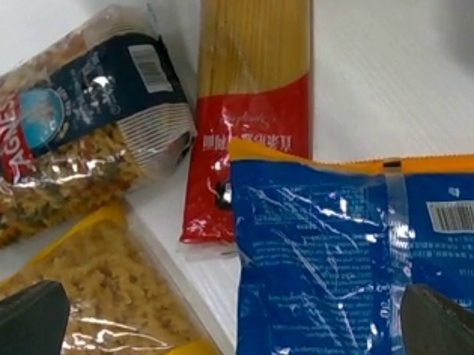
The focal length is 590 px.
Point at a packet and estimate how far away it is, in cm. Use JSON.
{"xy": [256, 6], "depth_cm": 43.3}
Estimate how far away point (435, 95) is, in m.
0.412
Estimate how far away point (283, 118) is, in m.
0.412
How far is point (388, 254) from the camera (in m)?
0.338
